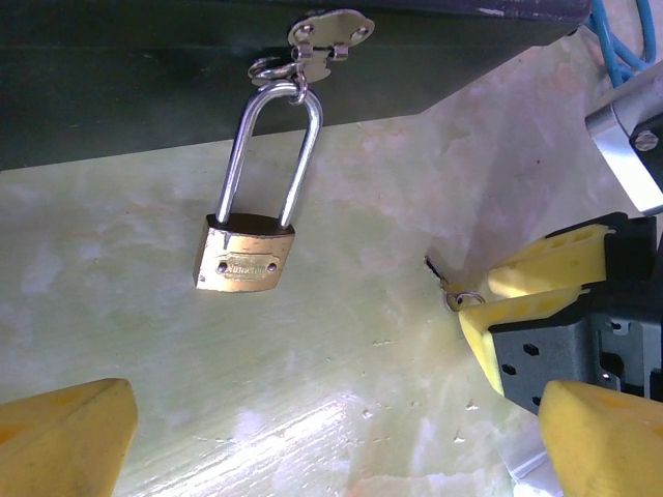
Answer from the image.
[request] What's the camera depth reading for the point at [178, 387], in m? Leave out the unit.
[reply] 0.137
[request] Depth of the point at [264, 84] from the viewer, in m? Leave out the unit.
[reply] 0.108
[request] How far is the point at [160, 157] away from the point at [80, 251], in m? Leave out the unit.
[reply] 0.041
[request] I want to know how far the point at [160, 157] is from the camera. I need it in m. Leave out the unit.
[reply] 0.144
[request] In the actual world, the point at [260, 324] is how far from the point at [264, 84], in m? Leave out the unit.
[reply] 0.087
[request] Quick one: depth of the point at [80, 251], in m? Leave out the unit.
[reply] 0.127
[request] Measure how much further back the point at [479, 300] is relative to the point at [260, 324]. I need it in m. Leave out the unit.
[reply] 0.066
